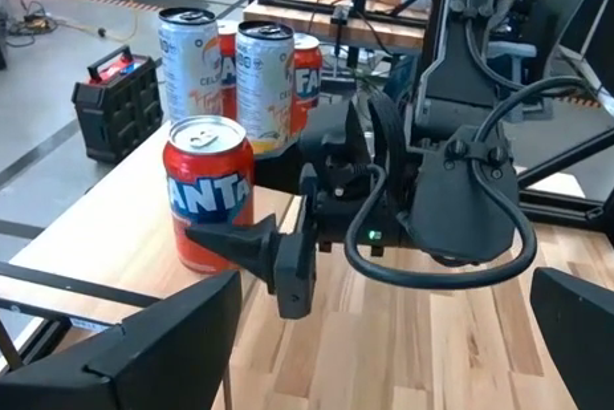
Turn this photo upside down. Is the gripper then to the left or right of the tall can @ (187, 33)?
A. left
B. right
-> A.
If someone looked at this image through the back of the sheet, on which side of the orange can @ (309, 56) would they see the tall can @ (187, 33), right or left?
A. right
B. left
-> A.
